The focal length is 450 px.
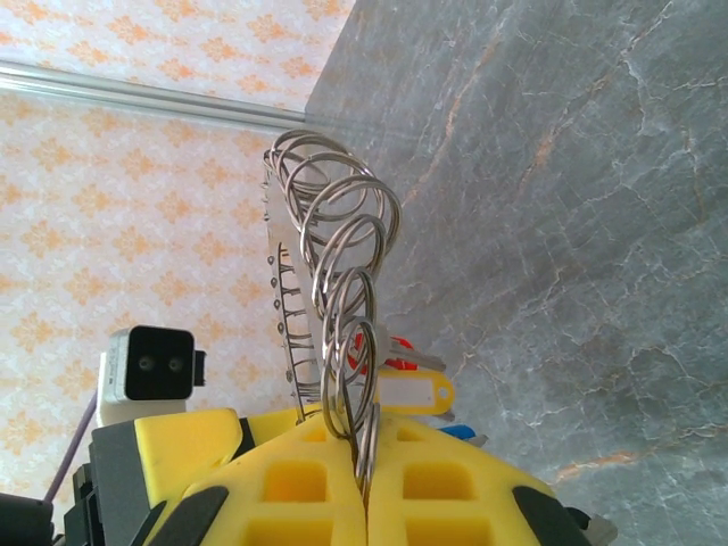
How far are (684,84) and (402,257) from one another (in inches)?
10.56

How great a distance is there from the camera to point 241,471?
0.067 m

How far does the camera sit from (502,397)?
0.942 feet

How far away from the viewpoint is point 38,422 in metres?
0.635

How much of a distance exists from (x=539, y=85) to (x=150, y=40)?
626mm

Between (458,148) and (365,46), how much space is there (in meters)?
0.275

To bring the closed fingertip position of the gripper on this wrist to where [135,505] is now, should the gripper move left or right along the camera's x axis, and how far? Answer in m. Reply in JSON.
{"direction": "left", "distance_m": 0.086}

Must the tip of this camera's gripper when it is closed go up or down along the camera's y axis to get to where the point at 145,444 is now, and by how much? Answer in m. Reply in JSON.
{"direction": "down", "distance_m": 0.031}

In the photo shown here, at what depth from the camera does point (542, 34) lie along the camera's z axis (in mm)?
264

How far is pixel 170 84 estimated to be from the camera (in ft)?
2.506

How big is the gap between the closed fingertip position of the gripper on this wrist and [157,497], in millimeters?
109

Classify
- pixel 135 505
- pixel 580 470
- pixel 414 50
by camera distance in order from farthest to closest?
1. pixel 414 50
2. pixel 580 470
3. pixel 135 505

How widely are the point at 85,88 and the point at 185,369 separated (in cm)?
68.8

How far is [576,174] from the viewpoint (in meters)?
0.237

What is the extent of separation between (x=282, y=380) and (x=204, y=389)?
0.130 metres

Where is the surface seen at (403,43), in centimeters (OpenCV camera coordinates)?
(3.4, -22.4, 43.9)

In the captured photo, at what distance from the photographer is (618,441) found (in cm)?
20.9

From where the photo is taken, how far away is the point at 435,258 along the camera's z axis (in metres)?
0.371

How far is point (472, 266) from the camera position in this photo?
32.1 centimetres

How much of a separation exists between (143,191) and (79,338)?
25.8 centimetres

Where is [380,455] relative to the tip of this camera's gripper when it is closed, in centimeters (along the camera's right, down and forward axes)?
(0.2, -0.5, -2.1)

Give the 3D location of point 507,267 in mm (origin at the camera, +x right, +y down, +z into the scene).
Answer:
(90, -1, 287)

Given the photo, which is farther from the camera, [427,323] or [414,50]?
[414,50]

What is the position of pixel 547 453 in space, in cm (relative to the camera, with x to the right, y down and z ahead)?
(10.1, 10.4, 24.9)

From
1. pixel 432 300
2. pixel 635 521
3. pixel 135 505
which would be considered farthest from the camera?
pixel 432 300

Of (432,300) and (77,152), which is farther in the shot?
(77,152)

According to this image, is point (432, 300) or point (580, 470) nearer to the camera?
point (580, 470)
